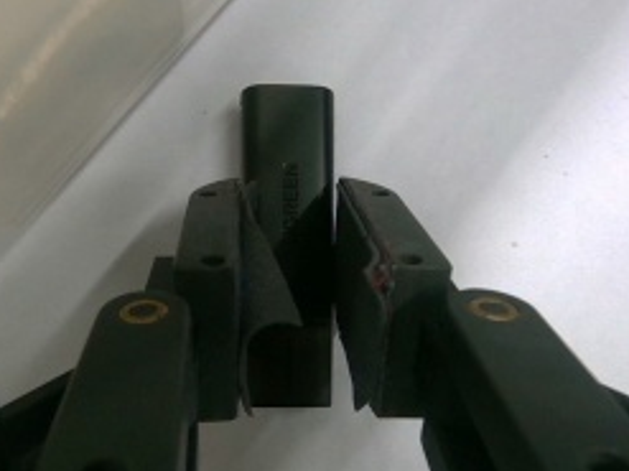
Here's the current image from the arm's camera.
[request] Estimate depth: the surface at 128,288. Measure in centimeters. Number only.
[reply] 11
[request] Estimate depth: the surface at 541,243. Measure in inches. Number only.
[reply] 5
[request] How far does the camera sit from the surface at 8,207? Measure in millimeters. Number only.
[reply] 106
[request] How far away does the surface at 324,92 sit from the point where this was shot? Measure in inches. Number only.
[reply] 4
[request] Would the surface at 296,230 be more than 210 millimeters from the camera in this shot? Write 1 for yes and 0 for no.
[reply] 0
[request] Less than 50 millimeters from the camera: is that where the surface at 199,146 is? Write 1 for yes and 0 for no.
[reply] 0
